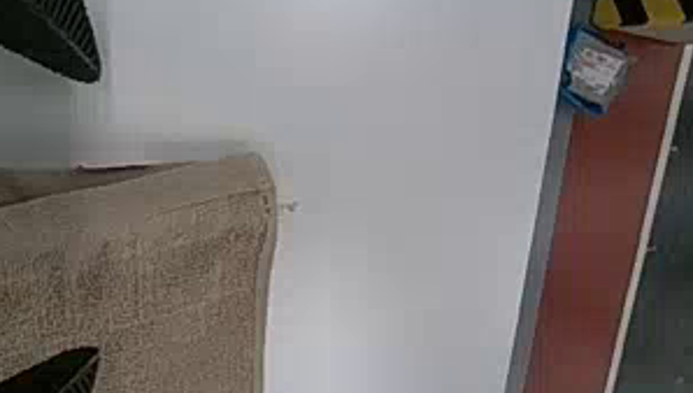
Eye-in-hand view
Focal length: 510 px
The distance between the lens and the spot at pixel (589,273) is 237 cm.
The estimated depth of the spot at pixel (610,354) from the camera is 277 cm.
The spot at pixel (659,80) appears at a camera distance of 238 cm.
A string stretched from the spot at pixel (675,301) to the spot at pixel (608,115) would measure 172 cm.
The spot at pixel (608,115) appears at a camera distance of 215 cm.
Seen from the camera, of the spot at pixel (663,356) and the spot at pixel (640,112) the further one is the spot at pixel (663,356).
